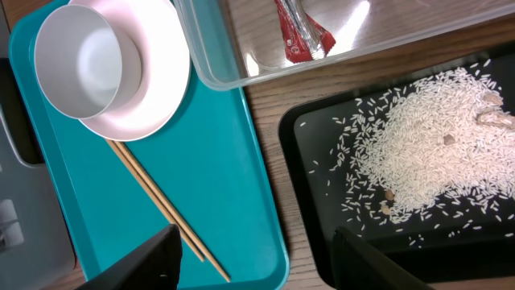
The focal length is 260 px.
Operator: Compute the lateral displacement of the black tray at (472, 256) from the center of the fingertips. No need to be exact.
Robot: right 21 cm
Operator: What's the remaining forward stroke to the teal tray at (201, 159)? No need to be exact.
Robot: 21 cm
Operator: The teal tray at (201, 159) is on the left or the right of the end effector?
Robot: left
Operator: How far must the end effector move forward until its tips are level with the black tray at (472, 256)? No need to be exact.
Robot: 11 cm
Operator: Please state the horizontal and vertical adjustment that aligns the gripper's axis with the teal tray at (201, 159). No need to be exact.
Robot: left 7 cm and down 8 cm
